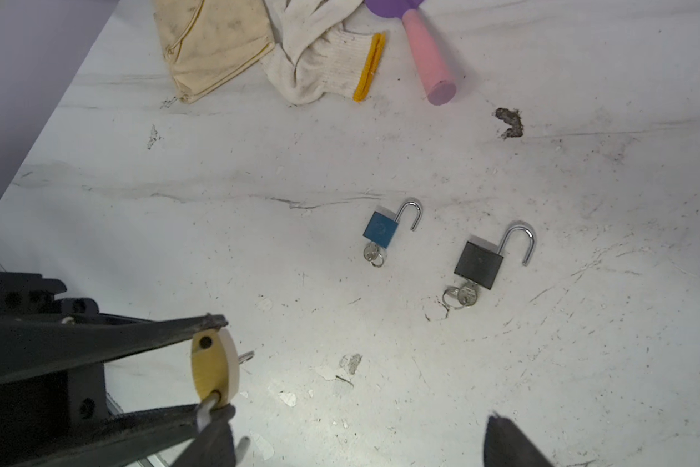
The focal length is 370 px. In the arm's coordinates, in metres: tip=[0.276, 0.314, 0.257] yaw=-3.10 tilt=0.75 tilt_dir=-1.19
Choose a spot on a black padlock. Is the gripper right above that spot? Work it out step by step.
Black padlock: pixel (478, 262)
Going straight down, the gripper lands at: (433, 354)
Offset right in the picture ≈ 0.042 m
Offset up in the picture ≈ 0.069 m
Picture right, in the arm's axes = (cos(yaw), sin(yaw)) = (cos(-3.10), sin(-3.10)) = (-0.999, -0.042)
Picture up, in the arm's axes = (-sin(yaw), cos(yaw)) = (0.042, -0.999)
Move = offset right · picture right + offset up · picture up = 0.042 · (-0.999, -0.042) + 0.069 · (0.042, -0.999) = (-0.039, -0.071) m
Target = tip + move = (0.276, 0.314) + (-0.039, -0.071) = (0.237, 0.243) m
Length of the move = √((-0.039)² + (-0.071)²) = 0.081 m
Lined up (within 0.02 m)? 0.081 ≥ 0.02, so no
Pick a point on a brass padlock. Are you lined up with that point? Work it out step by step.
Brass padlock: pixel (213, 372)
Going straight down, the gripper lands at: (433, 354)
Offset right in the picture ≈ -0.054 m
Offset up in the picture ≈ 0.011 m (measured in the arm's xy plane; from this camera angle, the point appears below the landing spot)
Picture right, in the arm's axes = (cos(yaw), sin(yaw)) = (cos(-3.10), sin(-3.10)) = (-0.999, -0.042)
Picture up, in the arm's axes = (-sin(yaw), cos(yaw)) = (0.042, -0.999)
Move = offset right · picture right + offset up · picture up = -0.054 · (-0.999, -0.042) + 0.011 · (0.042, -0.999) = (0.054, -0.009) m
Target = tip + move = (0.276, 0.314) + (0.054, -0.009) = (0.330, 0.305) m
Length of the move = √(0.054² + (-0.009)²) = 0.055 m
Lined up (within 0.02 m)? 0.055 ≥ 0.02, so no
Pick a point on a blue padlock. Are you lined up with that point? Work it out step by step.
Blue padlock: pixel (381, 228)
Going straight down, the gripper lands at: (433, 354)
Offset right in the picture ≈ -0.039 m
Offset up in the picture ≈ 0.103 m
Picture right, in the arm's axes = (cos(yaw), sin(yaw)) = (cos(-3.10), sin(-3.10)) = (-0.999, -0.042)
Picture up, in the arm's axes = (-sin(yaw), cos(yaw)) = (0.042, -0.999)
Move = offset right · picture right + offset up · picture up = -0.039 · (-0.999, -0.042) + 0.103 · (0.042, -0.999) = (0.043, -0.101) m
Target = tip + move = (0.276, 0.314) + (0.043, -0.101) = (0.319, 0.213) m
Length of the move = √(0.043² + (-0.101)²) = 0.110 m
Lined up (within 0.02 m)? 0.110 ≥ 0.02, so no
